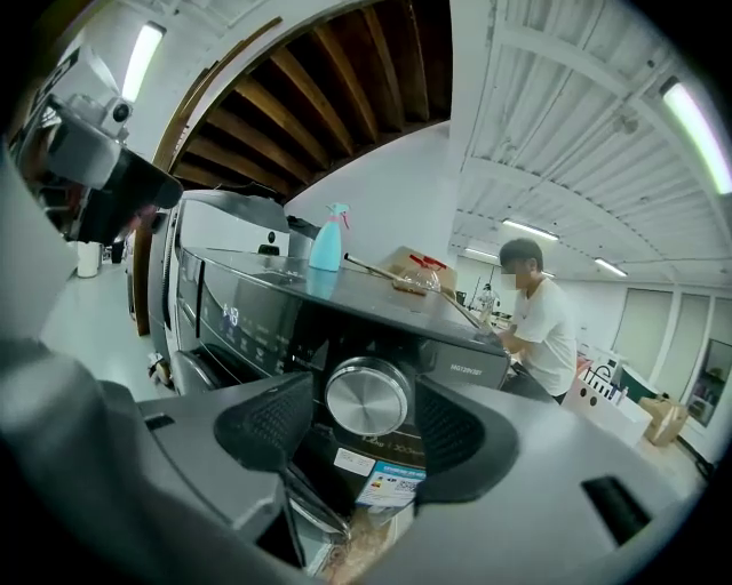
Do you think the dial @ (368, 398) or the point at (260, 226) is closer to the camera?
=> The dial @ (368, 398) is closer to the camera.
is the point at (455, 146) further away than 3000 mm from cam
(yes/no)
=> No.
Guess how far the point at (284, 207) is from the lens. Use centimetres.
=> It's 183.5 cm away.
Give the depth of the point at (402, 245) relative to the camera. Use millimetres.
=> 1645 mm or so.
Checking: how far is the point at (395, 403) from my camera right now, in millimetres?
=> Close to 108 mm.
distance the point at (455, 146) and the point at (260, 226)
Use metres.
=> The distance is about 2.144 m.
